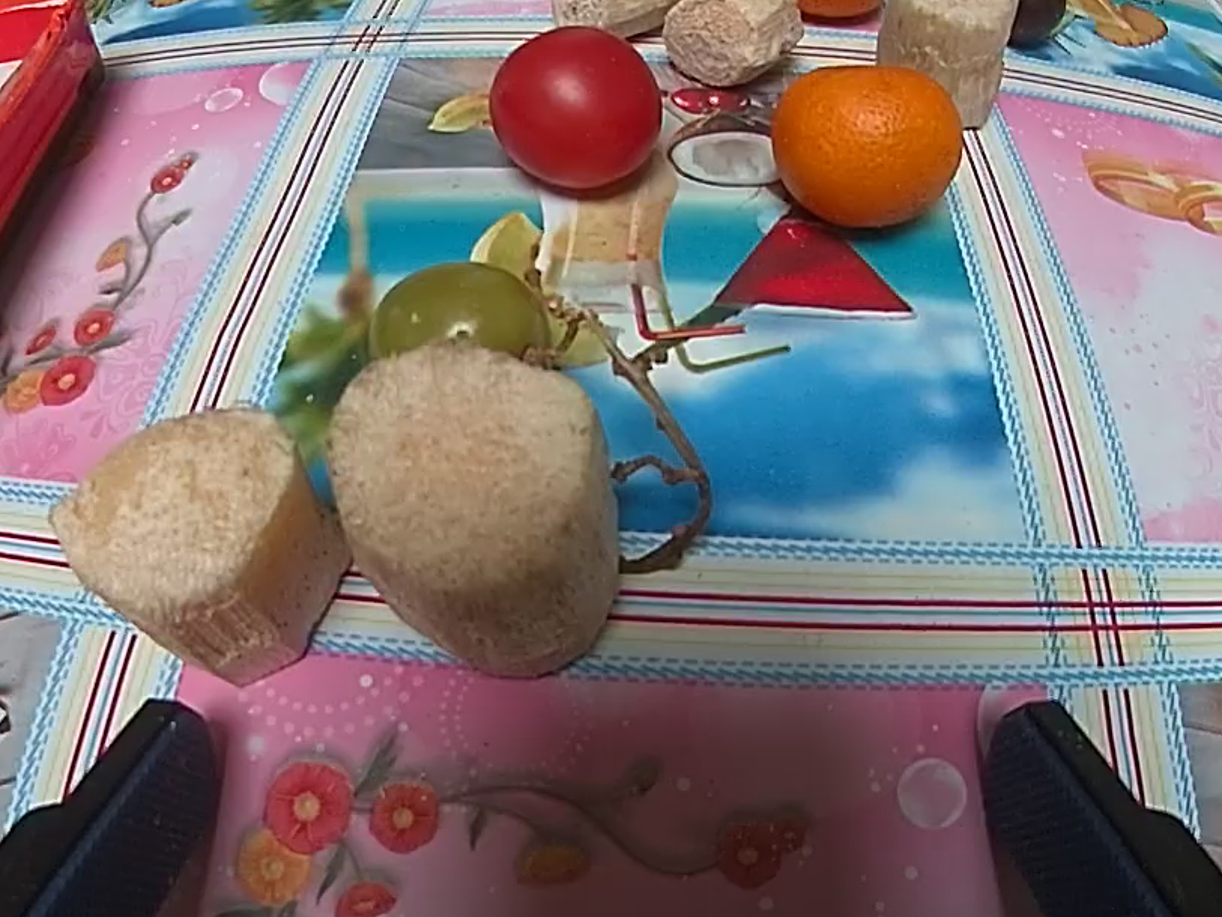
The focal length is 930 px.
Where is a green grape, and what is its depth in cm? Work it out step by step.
Location: (450, 299)
Endpoints: (376, 310), (541, 308)
Size in the image = sqrt((541 - 376)^2 + (310 - 308)^2) = 165 px
Actual size: about 2.3 cm
Distance from the camera = focal length * actual size / size in the image = 930 * 2.3 / 165 = 13.0 cm
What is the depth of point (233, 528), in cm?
9.8
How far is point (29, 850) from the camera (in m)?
0.071
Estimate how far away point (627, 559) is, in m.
0.128
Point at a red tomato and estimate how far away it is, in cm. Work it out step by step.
Location: (576, 110)
Endpoints: (500, 141), (652, 76)
Size in the image = sqrt((652 - 500)^2 + (141 - 76)^2) = 165 px
Actual size: about 3.0 cm
Distance from the camera = focal length * actual size / size in the image = 930 * 3.0 / 165 = 16.9 cm
